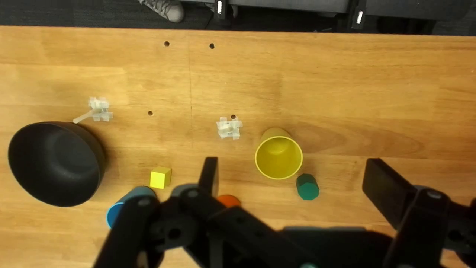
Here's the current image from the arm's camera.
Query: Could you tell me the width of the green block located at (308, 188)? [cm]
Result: ~3.9cm
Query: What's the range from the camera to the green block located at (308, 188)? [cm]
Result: ~51.1cm
